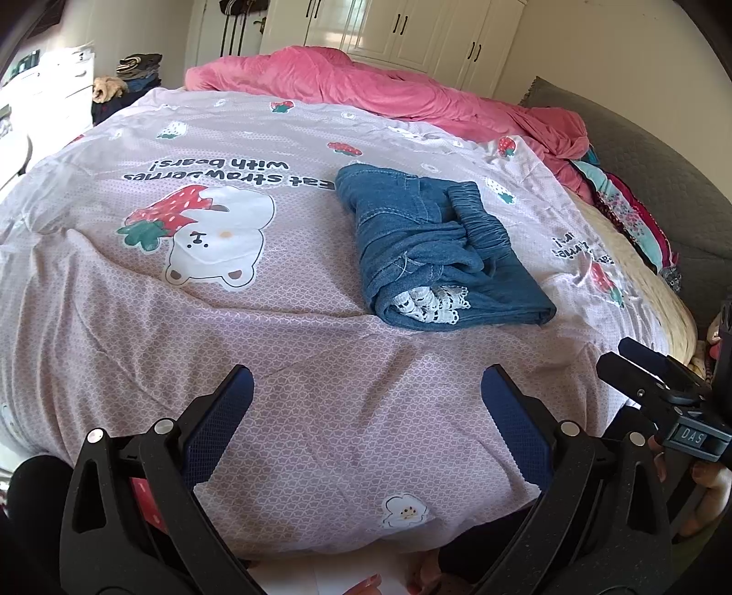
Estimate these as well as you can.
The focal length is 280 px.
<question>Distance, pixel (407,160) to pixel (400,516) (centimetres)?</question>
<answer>Going straight from pixel (407,160) to pixel (400,516) covers 47.8 cm.</answer>
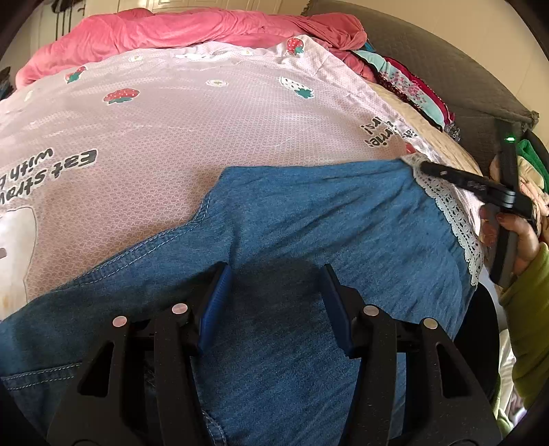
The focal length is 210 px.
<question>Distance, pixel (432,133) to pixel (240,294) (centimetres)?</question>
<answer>Going straight from pixel (432,133) to pixel (240,294) covers 82.5 cm.</answer>
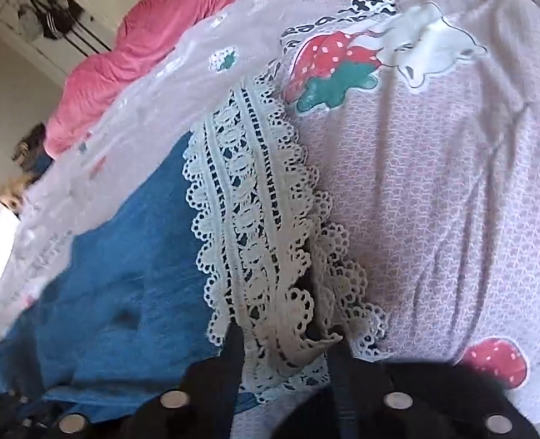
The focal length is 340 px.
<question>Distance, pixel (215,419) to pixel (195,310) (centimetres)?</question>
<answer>Going straight from pixel (215,419) to pixel (195,310) covers 10.6 cm.</answer>
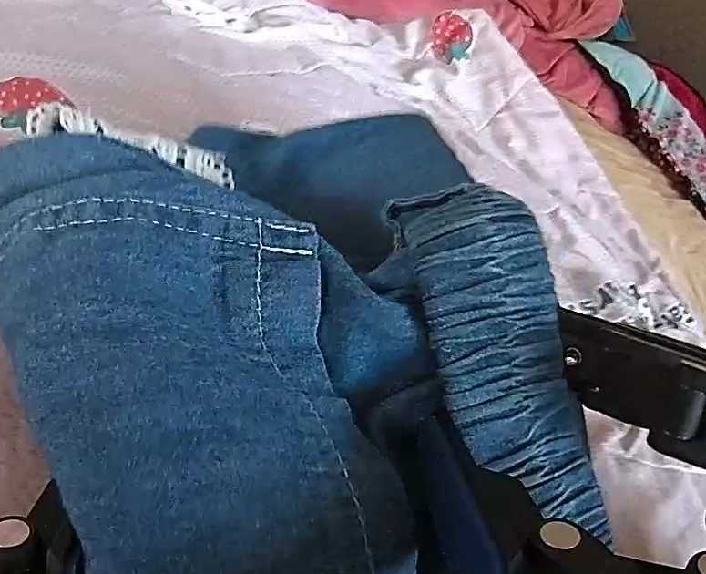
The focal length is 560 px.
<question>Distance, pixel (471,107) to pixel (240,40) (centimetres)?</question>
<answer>Going straight from pixel (471,107) to pixel (240,40) covers 25.1 cm.</answer>
